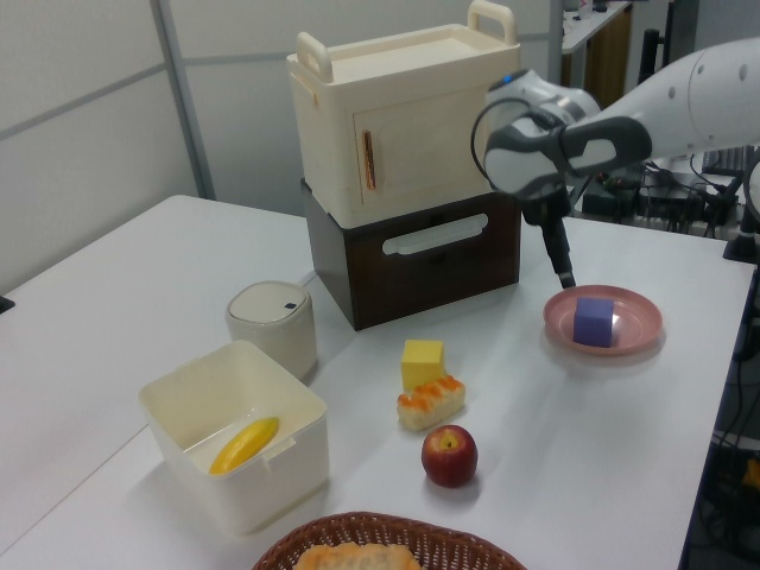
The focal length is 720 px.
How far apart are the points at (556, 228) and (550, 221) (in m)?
0.016
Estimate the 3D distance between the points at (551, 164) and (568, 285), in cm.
30.9
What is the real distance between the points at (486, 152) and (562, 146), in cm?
12.9
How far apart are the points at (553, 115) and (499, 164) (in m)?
0.098
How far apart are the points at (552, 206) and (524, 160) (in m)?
0.201
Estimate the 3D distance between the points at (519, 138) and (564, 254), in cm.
25.1
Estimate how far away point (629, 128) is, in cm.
79.7
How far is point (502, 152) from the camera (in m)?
0.945
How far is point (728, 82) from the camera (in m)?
0.712
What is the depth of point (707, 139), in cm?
76.3
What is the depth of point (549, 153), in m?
0.892
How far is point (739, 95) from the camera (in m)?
0.704
